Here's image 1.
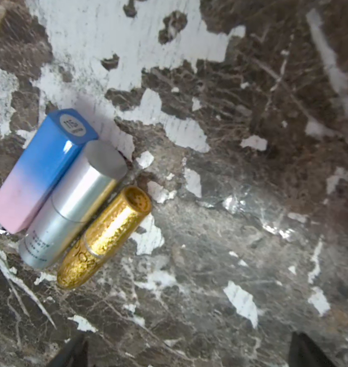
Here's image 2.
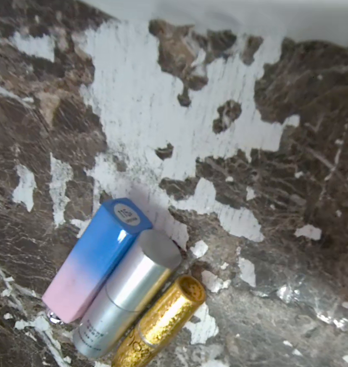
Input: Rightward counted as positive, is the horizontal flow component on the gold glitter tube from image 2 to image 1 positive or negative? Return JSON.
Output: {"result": "negative"}
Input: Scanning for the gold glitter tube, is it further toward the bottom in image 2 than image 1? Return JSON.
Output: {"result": "yes"}
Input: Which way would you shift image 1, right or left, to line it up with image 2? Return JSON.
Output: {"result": "right"}
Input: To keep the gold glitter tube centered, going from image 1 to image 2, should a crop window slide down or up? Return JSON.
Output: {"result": "down"}
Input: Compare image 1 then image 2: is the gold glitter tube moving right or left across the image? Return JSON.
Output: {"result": "right"}
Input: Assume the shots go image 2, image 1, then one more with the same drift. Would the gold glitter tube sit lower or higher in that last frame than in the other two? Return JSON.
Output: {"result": "higher"}
